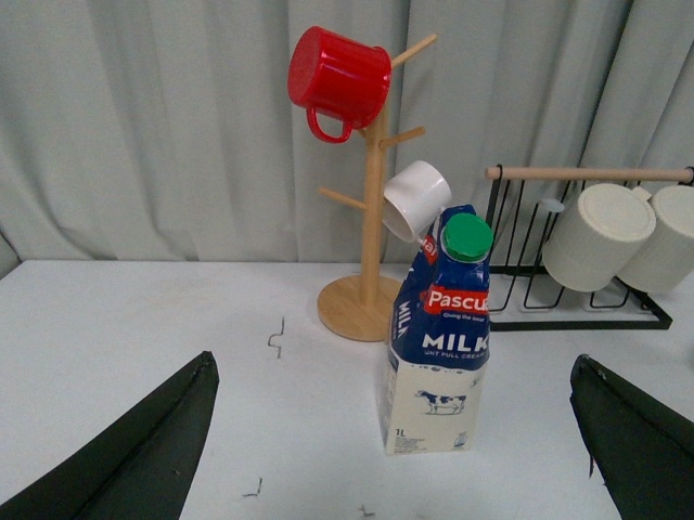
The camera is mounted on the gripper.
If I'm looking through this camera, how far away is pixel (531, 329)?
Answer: about 20.2 in
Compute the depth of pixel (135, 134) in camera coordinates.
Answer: about 20.1 in
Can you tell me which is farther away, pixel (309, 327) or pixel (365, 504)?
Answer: pixel (309, 327)
